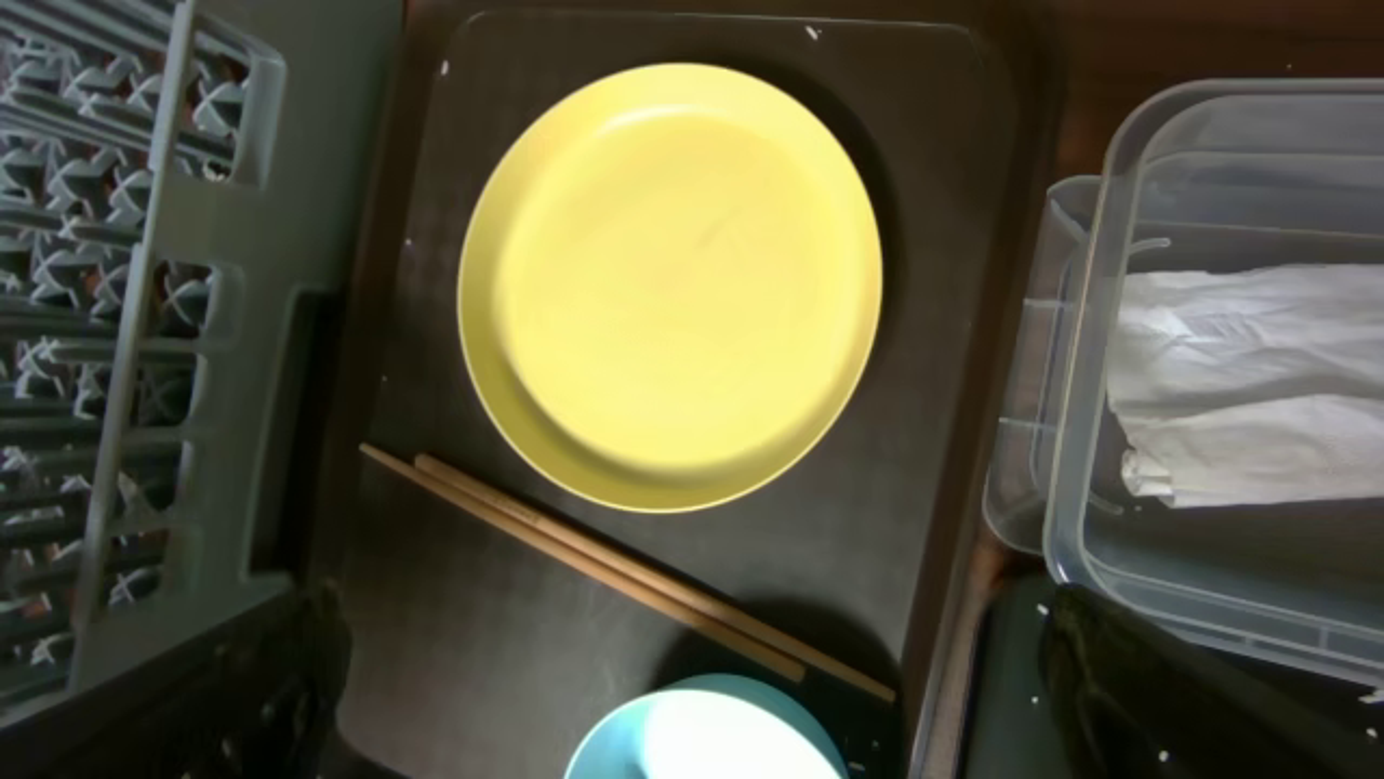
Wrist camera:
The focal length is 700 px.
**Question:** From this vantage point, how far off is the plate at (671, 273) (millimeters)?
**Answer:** 307 mm.

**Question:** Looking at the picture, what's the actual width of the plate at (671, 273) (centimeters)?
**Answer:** 18.8 cm.

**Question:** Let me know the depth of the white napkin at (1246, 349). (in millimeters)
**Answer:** 233 mm.

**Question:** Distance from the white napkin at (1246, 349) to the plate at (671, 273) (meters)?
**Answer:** 0.212 m.

